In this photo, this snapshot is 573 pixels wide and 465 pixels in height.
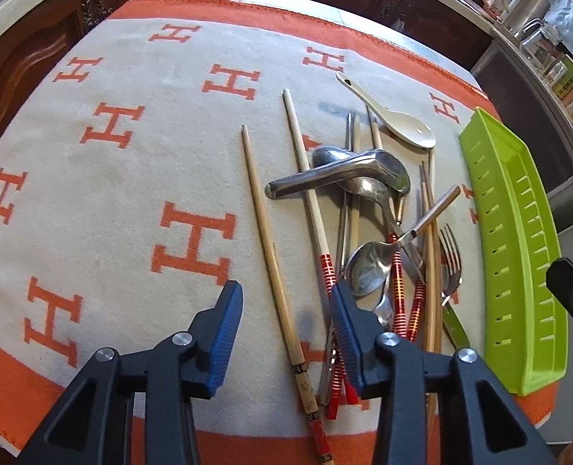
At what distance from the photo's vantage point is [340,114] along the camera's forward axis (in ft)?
0.725

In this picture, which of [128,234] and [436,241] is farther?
[436,241]

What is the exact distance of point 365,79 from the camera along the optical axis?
0.845ft

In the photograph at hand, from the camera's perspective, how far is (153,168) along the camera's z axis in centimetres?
16.1

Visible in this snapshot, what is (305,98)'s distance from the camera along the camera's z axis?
21.9 cm

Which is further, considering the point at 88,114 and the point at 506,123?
the point at 506,123

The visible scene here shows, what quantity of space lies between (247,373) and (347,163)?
142mm

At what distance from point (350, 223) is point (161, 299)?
12.7 cm

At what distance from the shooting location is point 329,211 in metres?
0.181

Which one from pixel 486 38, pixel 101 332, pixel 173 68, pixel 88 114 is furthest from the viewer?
pixel 486 38

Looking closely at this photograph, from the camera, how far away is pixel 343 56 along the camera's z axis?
266 millimetres

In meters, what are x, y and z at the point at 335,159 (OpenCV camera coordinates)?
(0.034, -0.051, 0.182)

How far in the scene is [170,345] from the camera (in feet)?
0.250

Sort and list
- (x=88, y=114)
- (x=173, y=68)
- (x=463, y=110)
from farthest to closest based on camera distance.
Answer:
(x=463, y=110) > (x=173, y=68) > (x=88, y=114)

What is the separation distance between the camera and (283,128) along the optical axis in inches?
7.82

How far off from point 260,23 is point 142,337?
1.140 feet

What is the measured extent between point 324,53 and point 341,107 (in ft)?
0.317

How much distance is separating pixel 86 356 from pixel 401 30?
1.027 meters

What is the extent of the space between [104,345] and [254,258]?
10.4 cm

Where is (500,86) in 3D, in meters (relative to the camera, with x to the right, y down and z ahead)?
(0.701, -0.461, 0.572)

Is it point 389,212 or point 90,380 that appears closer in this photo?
point 90,380

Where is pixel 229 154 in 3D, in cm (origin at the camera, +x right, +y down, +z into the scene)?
(-3.9, -5.4, 17.9)

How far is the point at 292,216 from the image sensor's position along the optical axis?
6.80 inches
